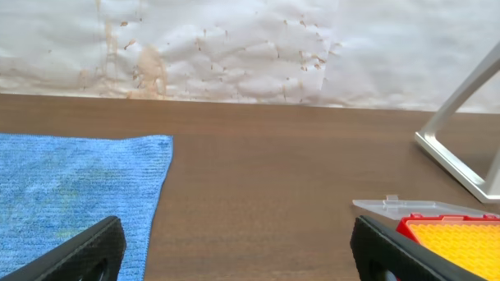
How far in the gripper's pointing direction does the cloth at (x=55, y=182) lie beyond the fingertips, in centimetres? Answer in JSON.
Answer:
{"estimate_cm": 19.4}
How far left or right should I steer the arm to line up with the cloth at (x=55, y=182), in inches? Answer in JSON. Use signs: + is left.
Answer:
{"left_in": 9.6}
